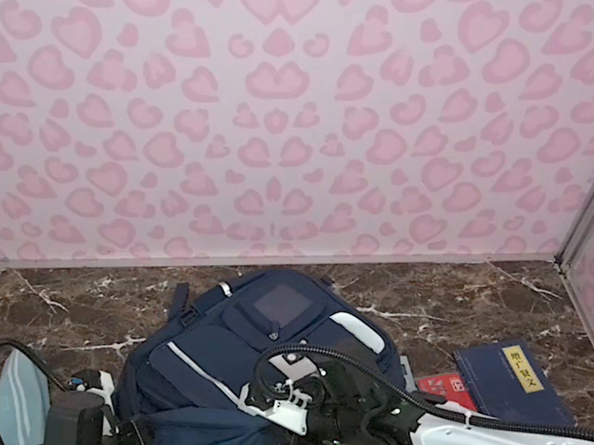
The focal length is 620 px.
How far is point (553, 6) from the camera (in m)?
0.899
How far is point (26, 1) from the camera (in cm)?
88.8
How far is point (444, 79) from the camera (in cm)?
98.2
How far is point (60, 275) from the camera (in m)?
1.229
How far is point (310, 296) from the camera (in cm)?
110.7
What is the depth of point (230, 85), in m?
0.988
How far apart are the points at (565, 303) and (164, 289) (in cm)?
75.9
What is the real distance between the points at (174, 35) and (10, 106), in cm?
29.8
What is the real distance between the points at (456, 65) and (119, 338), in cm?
72.2
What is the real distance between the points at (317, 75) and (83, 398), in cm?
63.2
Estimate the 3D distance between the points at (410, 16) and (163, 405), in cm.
68.0
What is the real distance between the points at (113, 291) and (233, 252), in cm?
25.3
